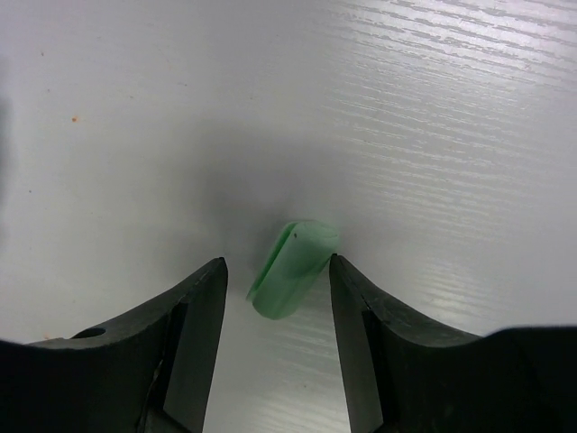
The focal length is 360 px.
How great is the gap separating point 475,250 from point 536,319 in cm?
4.1

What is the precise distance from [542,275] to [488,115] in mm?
68

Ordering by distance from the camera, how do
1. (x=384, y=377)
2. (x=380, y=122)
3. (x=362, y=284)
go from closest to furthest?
(x=384, y=377), (x=362, y=284), (x=380, y=122)

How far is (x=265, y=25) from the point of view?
128 millimetres

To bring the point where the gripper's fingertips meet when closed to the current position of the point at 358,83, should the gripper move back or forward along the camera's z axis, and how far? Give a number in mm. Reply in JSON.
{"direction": "back", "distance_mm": 20}

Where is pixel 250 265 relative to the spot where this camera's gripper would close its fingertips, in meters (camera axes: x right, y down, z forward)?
(-0.012, 0.001, 0.006)

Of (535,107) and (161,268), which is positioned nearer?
(535,107)

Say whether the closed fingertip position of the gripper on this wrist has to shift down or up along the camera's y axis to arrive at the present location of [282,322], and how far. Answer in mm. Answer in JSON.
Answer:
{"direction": "down", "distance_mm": 27}

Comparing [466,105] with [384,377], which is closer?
[384,377]

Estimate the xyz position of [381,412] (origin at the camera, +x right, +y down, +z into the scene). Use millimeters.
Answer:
(18, 37, 68)

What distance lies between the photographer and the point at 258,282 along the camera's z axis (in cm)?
15.2

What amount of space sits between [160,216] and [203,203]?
21 millimetres

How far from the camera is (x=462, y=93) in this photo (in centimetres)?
12.6

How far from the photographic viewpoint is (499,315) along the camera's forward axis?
14.7cm

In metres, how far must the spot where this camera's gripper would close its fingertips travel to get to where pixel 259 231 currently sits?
0.016

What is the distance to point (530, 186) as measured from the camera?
13.2 centimetres

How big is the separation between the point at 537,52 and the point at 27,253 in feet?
0.746

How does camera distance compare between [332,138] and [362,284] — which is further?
[332,138]

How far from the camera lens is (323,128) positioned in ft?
0.445

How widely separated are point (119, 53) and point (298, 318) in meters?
0.131

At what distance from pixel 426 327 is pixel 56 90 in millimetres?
162

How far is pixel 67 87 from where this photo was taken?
0.144 meters

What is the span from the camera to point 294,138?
13.8 centimetres

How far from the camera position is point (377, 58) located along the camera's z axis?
12.6 cm

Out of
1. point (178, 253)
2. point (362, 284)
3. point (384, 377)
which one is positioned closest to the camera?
point (384, 377)

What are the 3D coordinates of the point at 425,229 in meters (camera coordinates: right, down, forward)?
(0.054, 0.004, 0.141)

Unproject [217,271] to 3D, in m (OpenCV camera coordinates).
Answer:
(-0.026, 0.019, 0.129)
